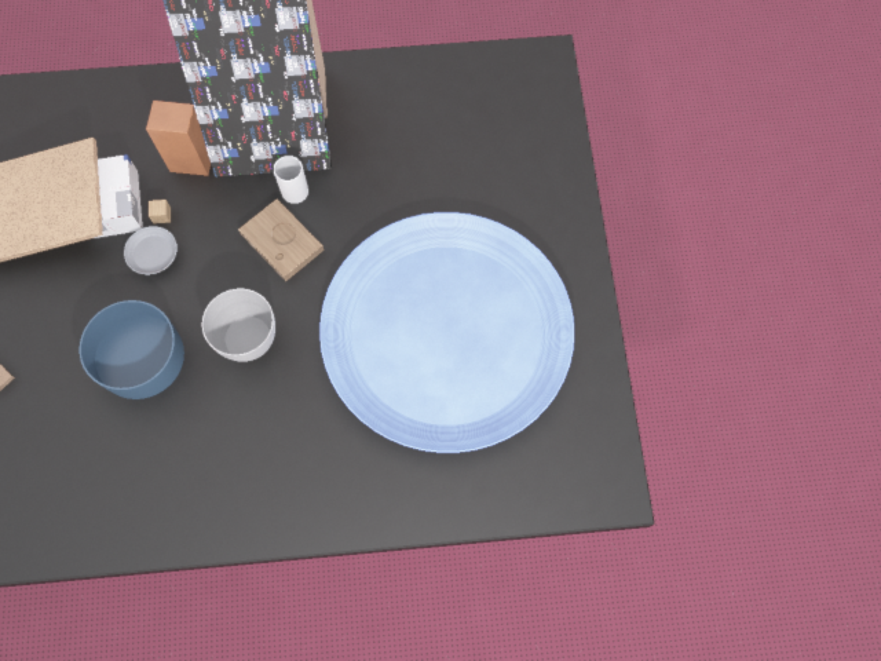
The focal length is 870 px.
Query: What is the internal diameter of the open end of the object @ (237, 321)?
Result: 0.07 m
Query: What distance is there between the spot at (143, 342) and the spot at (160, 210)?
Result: 0.15 m
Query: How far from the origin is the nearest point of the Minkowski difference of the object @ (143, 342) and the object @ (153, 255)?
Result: 0.04 m
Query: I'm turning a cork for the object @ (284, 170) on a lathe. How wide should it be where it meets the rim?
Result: 0.03 m
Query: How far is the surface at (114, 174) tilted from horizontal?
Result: 0°
